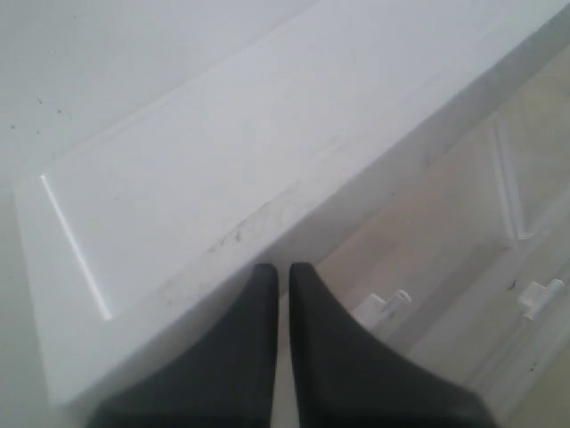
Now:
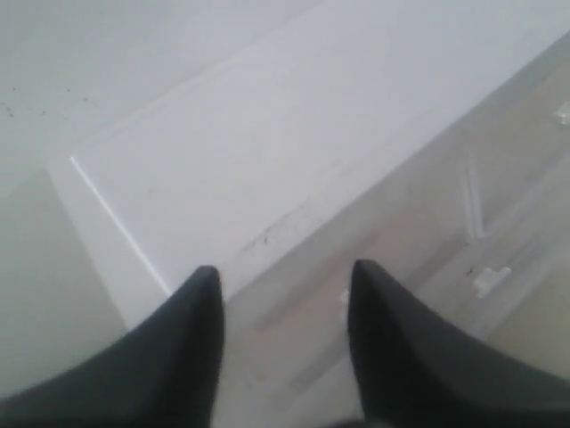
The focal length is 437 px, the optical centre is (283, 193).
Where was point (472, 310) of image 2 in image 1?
[519, 336]
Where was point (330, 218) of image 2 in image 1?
[323, 202]
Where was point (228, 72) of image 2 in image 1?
[218, 79]
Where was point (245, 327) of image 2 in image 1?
hidden
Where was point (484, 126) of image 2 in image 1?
[518, 90]
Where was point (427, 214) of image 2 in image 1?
[453, 208]
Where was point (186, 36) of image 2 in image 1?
[172, 43]
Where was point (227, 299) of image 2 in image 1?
[179, 313]
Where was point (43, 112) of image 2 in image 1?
[12, 128]
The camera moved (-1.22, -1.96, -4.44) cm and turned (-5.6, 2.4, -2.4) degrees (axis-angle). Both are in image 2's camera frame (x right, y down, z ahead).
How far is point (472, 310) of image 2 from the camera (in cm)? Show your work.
Same point in image 1: (519, 336)
Lens distortion: small
With the camera's turn undone = (519, 336) rotated by (5.6, -2.4, 2.4) degrees = (485, 296)
Parallax in y = 296 − 310 = -14 px
Pixels from centre = 296 − 193 = 103 px
Depth = (focal length × move down − pixels from centre × move ahead) / parallax = (437 × (-1.96) − 103 × (-4.44)) / (-14) = (-856.52 − (-457.32)) / (-14) = -399.2 / (-14) = 28.5 cm
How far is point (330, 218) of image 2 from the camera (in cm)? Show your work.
Same point in image 1: (323, 202)
Lens distortion: small
With the camera's turn undone = (323, 202) rotated by (5.6, -2.4, 2.4) degrees = (305, 161)
Parallax in y = 161 − 218 = -57 px
Pixels from centre = 161 − 193 = -32 px
Depth = (focal length × move down − pixels from centre × move ahead) / parallax = (437 × (-1.96) − (-32) × (-4.44)) / (-57) = (-856.52 − 142.08) / (-57) = -998.6 / (-57) = 17.5 cm
